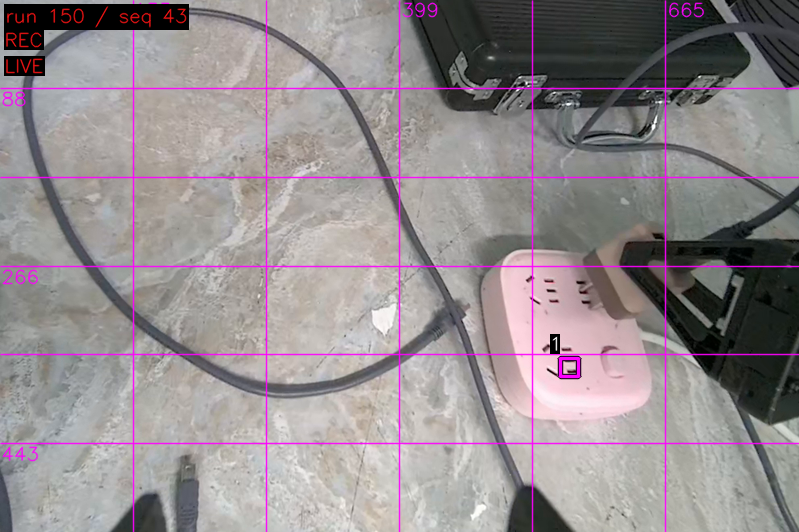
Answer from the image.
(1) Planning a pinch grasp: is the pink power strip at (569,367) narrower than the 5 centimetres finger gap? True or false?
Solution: false
